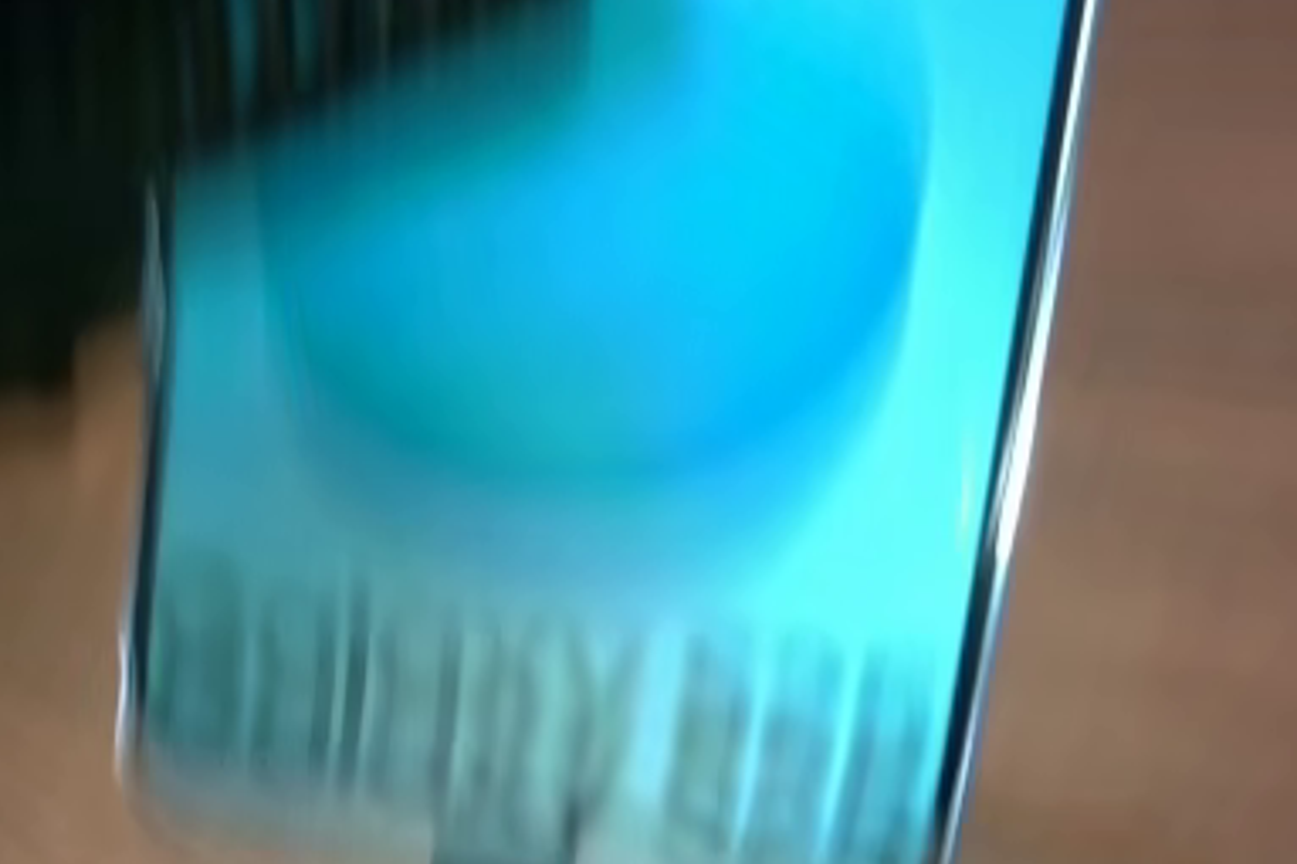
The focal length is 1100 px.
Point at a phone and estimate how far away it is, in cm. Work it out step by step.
Position in the image: (594, 303)
Opposite edges: (154, 383), (1022, 481)
Size in pixels = sqrt((1022 - 154)^2 + (481 - 383)^2) = 874 px
Physical size: about 6.7 cm
Depth = focal length * physical size / size in pixels = 1100 * 6.7 / 874 = 8.4 cm
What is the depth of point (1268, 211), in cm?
35.9
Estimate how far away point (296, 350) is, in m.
0.087
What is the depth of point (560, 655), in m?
0.084
